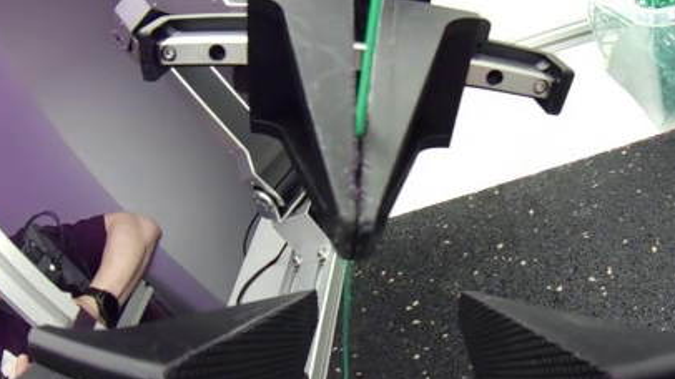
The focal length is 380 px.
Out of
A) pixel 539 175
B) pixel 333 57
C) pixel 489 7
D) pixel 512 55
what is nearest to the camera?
pixel 333 57

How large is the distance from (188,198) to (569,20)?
1590mm

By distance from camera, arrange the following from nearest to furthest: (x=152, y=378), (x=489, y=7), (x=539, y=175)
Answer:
(x=152, y=378)
(x=539, y=175)
(x=489, y=7)

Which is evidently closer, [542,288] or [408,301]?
[542,288]

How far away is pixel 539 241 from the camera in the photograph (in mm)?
335

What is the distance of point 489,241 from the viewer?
37.3cm

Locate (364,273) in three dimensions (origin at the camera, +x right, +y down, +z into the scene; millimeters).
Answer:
(32, 100, 444)

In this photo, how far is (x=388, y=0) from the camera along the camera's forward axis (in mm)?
99

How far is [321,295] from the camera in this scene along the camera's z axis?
0.425 meters

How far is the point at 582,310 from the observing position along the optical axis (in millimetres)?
258

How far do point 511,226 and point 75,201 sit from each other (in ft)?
4.573

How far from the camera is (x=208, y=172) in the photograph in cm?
179.7

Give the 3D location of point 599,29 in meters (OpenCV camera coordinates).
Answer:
(0.378, -0.247, 0.426)

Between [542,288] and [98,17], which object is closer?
[542,288]

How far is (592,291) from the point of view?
0.263 meters

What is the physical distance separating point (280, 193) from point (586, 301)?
0.323 metres

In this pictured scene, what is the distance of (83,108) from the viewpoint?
48.58 inches

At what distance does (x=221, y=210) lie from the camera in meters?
1.800

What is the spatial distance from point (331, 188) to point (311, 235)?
16.34 inches

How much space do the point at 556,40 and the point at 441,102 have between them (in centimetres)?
67.1

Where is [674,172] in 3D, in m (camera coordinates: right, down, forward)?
(0.353, -0.022, 0.283)

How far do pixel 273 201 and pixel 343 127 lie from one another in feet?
1.162
